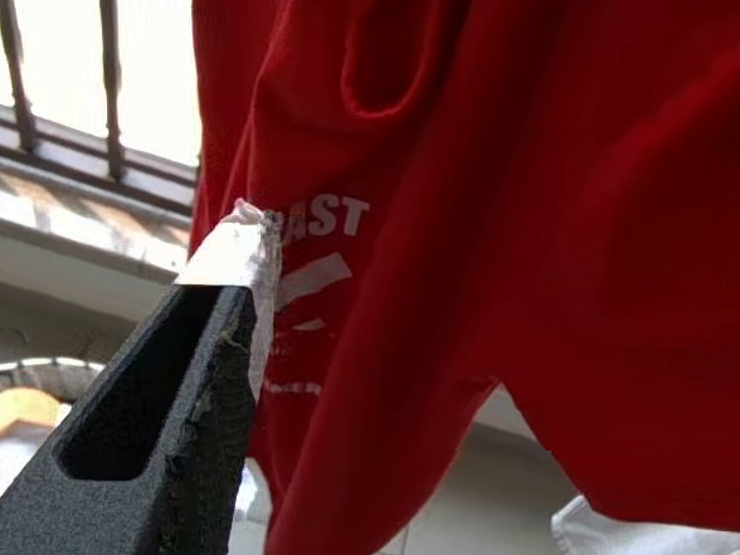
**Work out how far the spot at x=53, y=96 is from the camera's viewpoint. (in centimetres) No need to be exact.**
120 centimetres

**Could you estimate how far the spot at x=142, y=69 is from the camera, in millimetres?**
1095 millimetres

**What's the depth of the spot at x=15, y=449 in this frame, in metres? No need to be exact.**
0.98 metres

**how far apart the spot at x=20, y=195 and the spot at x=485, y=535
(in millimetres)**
846 millimetres

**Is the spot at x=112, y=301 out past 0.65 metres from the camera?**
yes

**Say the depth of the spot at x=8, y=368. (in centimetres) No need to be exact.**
103 centimetres

